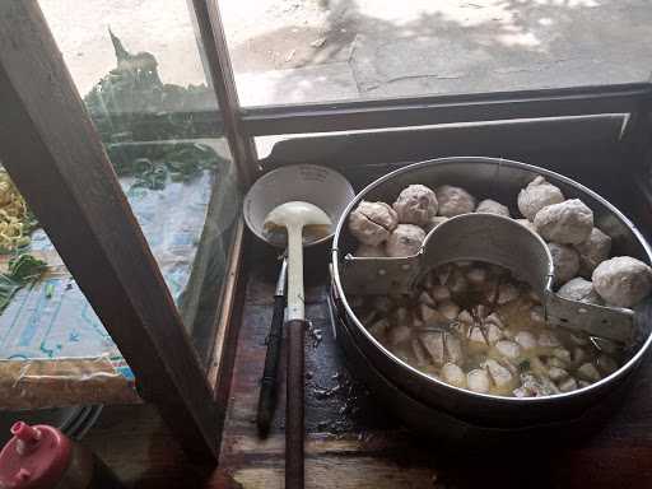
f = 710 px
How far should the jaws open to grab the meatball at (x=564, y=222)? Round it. For the meatball at (x=564, y=222), the width is 0.06 m.
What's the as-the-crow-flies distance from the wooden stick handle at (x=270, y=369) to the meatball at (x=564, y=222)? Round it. Taking depth into account, the wooden stick handle at (x=270, y=369) and the meatball at (x=564, y=222) are 0.36 m apart.
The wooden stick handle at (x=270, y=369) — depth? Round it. The wooden stick handle at (x=270, y=369) appears at a camera distance of 0.78 m.
